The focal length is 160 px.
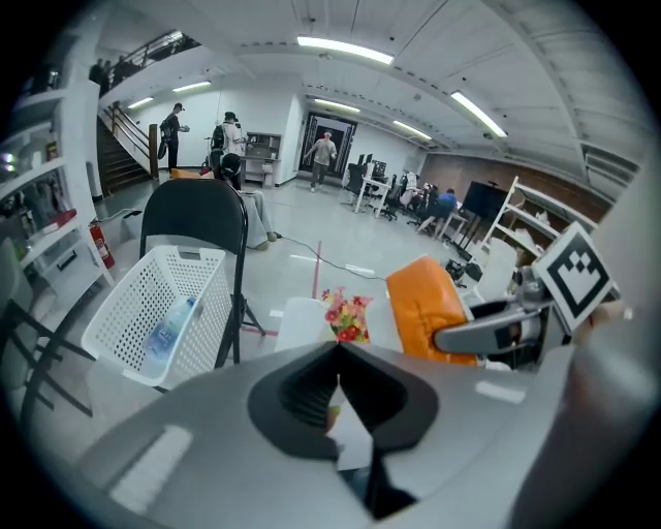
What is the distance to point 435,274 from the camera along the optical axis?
16.2cm

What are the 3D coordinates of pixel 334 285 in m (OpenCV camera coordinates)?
(-0.013, 0.183, 1.292)

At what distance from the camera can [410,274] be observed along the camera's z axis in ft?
0.607

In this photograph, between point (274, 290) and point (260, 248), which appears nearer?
point (274, 290)

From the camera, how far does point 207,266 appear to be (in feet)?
1.234

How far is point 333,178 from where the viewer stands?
208.13 inches

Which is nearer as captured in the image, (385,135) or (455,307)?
(455,307)

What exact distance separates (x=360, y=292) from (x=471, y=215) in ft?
12.568

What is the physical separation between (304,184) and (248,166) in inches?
70.54

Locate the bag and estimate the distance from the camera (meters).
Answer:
(432, 310), 0.149 meters

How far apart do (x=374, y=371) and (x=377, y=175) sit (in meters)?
3.417

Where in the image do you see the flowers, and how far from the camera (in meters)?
(347,314), 0.333 meters

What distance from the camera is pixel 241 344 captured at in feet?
2.352

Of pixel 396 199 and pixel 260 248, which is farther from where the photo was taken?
pixel 396 199

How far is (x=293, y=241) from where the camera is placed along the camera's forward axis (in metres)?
1.695

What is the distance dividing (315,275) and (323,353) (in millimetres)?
1269

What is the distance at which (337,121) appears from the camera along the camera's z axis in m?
4.271

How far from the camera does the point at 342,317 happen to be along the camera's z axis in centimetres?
33.4

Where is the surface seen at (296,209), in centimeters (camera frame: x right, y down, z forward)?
(-66.6, -94.3, 255.4)
